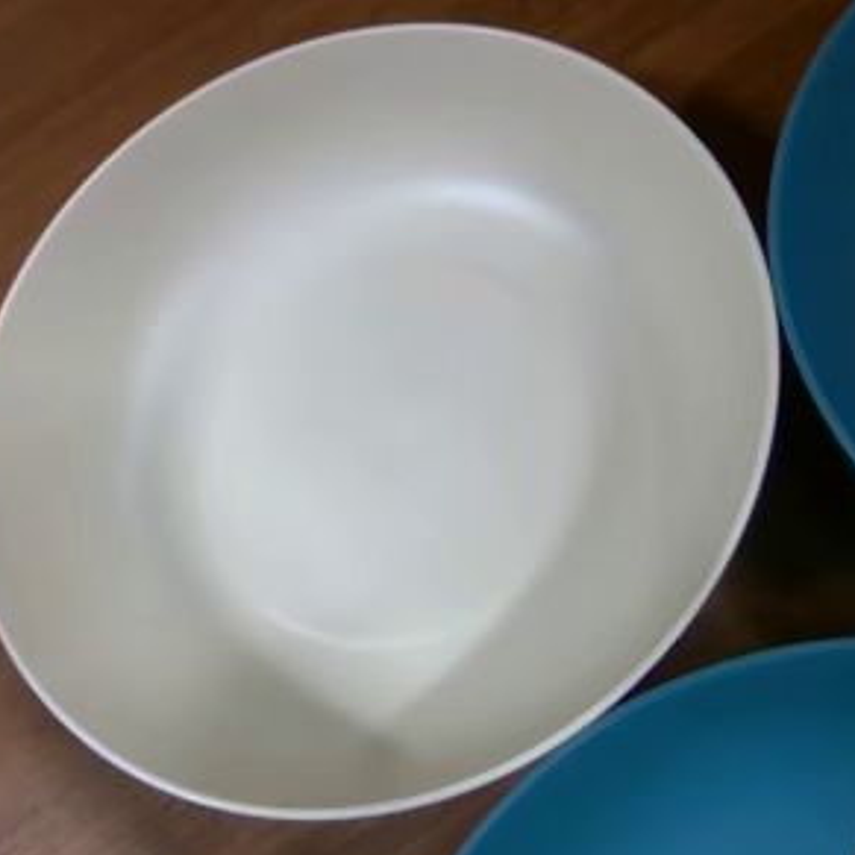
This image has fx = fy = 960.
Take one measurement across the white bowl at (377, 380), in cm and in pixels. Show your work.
Real span ≈ 20.2 cm
Opposite edges: (67, 725), (674, 119)
Span in pixels = √((674 - 67)² + (725 - 119)²) = 858 px
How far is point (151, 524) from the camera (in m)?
0.271
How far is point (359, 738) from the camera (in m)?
0.234
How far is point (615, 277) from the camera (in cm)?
26.0
